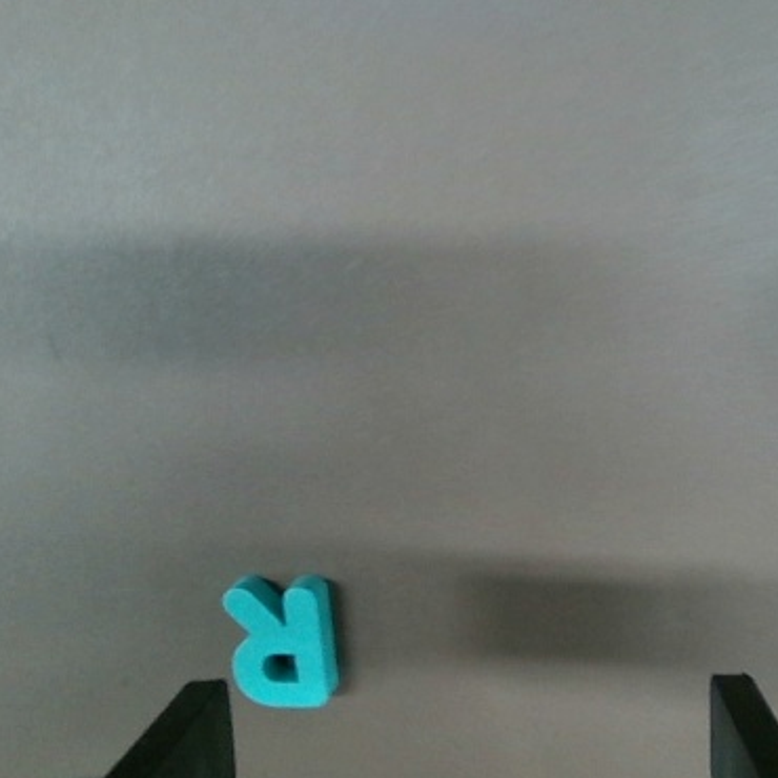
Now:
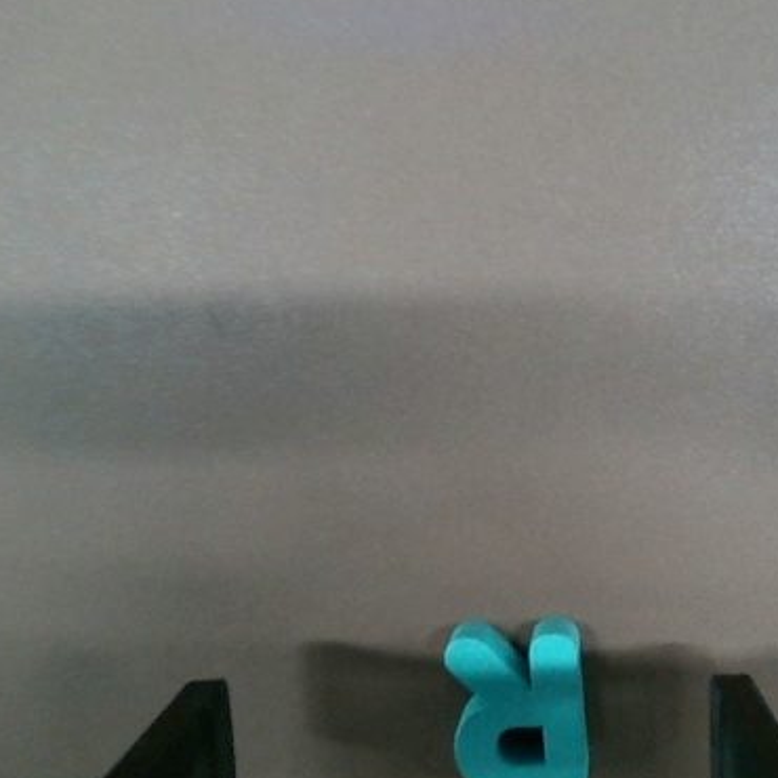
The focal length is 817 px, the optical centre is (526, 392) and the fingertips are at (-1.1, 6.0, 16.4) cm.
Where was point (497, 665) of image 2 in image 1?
[260, 609]
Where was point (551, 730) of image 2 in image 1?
[302, 657]
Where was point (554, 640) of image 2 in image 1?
[300, 592]
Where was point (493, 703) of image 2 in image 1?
[258, 636]
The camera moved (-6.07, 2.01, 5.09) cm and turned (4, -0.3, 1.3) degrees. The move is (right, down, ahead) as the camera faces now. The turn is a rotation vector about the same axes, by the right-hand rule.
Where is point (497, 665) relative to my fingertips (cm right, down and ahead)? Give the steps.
Match in image 1: (260, 609)
Lens distortion: small
Corrected for the turn = (260, 609) rotated by (-4, 0.3, -1.3) degrees = (265, 677)
Disparity in x = 265 - 497 = -232 px
Pixels from centre = 265 - 526 = -261 px
Depth = (focal length * move right - pixels from centre * move ahead) / disparity = (817 * (-6.07) - (-261) * 5.09) / (-232) = (-4959.19 - (-1328.49)) / (-232) = -3630.7 / (-232) = 15.6 cm
Right of the camera = (x - centre x) * depth / focal length = (497 - 526) * 15.6 / 817 = -0.6 cm
Down from the camera = (y - centre y) * depth / focal length = (665 - 392) * 15.6 / 817 = 5.2 cm
From the fingertips = (right, down, depth) - fingertips = (-0.6, 5.2, 15.6) - (-1.1, 6.0, 16.4) = (0.5, -0.8, -0.8) cm
If I closed now, would that point be between the fingertips? yes
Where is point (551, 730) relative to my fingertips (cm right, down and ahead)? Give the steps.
Match in image 1: (302, 657)
Lens distortion: small
Corrected for the turn = (302, 657) rotated by (-4, 0.3, -1.3) degrees = (308, 726)
Disparity in x = 308 - 551 = -243 px
Pixels from centre = 308 - 526 = -218 px
Depth = (focal length * move right - pixels from centre * move ahead) / disparity = (817 * (-6.07) - (-218) * 5.09) / (-243) = (-4959.19 - (-1109.62)) / (-243) = -3849.57 / (-243) = 15.8 cm
Right of the camera = (x - centre x) * depth / focal length = (551 - 526) * 15.8 / 817 = 0.5 cm
Down from the camera = (y - centre y) * depth / focal length = (730 - 392) * 15.8 / 817 = 6.5 cm
From the fingertips = (right, down, depth) - fingertips = (0.5, 6.5, 15.8) - (-1.1, 6.0, 16.4) = (1.6, 0.5, -0.6) cm
If I closed now, would that point be between the fingertips? yes
